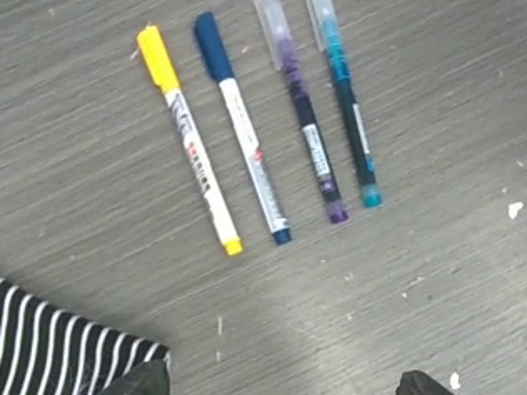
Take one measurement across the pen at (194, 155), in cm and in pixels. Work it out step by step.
Real size ≈ 13.9 cm
Opposite edges: (145, 29), (233, 254)
Apparent size = √((233 - 145)² + (254 - 29)²) = 242 px
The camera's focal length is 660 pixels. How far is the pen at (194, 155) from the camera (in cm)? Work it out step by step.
Distance from the camera = focal length · real size / apparent size = 660 · 13.9 / 242 = 37.9 cm
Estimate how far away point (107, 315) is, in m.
0.373
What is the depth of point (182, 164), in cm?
37.9
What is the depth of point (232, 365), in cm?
37.3
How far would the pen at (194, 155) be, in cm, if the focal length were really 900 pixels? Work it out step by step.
Distance from the camera = focal length · real size / apparent size = 900 · 13.9 / 242 = 51.7 cm
